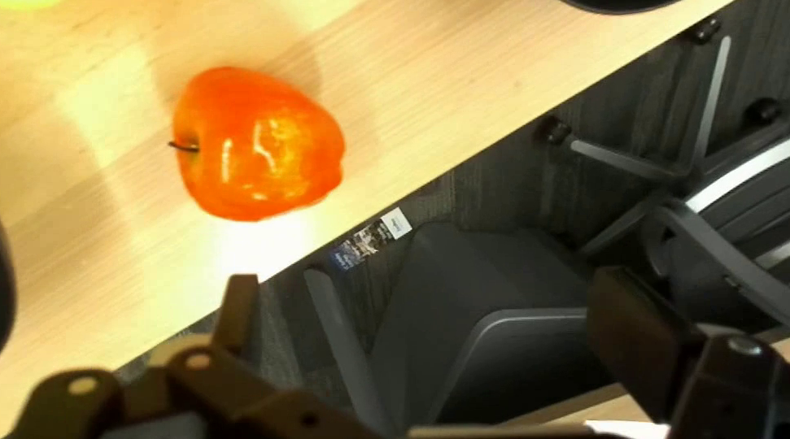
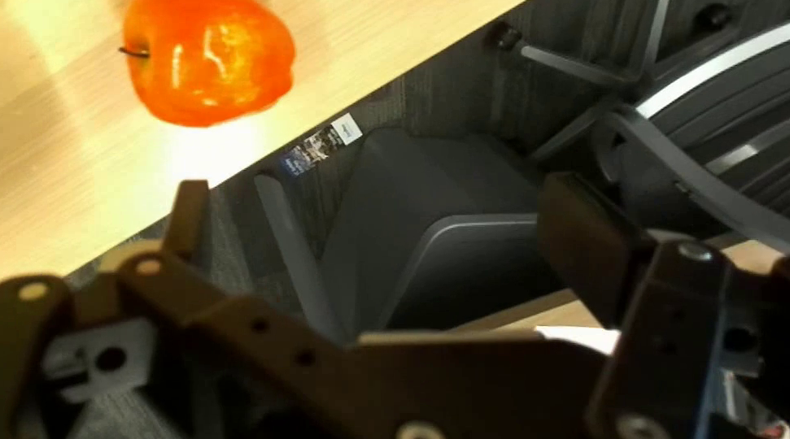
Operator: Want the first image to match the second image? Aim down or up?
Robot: down
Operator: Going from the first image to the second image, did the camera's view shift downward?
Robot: yes
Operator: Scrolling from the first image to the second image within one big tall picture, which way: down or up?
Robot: down
